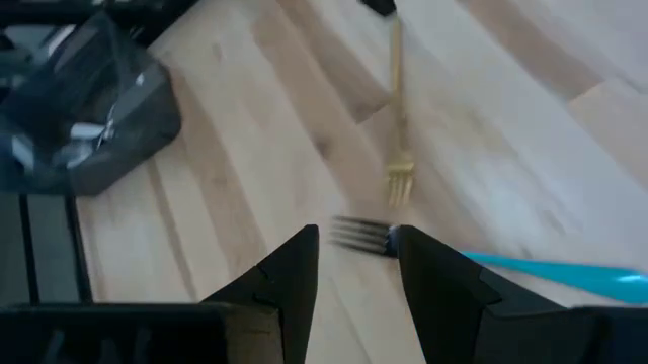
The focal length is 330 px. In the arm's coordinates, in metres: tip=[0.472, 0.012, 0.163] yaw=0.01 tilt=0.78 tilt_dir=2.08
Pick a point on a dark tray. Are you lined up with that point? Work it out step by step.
Dark tray: at (153, 112)
Going straight down, the gripper lands at: (435, 267)
Offset right in the picture ≈ -0.272 m
Offset up in the picture ≈ 0.165 m
Picture right, in the arm's axes = (cos(yaw), sin(yaw)) = (cos(0.01), sin(0.01)) = (1.000, 0.010)
Picture up, in the arm's axes = (-sin(yaw), cos(yaw)) = (-0.010, 1.000)
Move = offset right × picture right + offset up × picture up = -0.272 × (1.000, 0.010) + 0.165 × (-0.010, 1.000) = (-0.274, 0.162) m
Goal = tip + move = (0.472, 0.012) + (-0.274, 0.162) = (0.198, 0.174) m
Distance to move = √((-0.274)² + 0.162²) = 0.318 m
Lined up (within 0.02 m)? 0.318 ≥ 0.02, so no
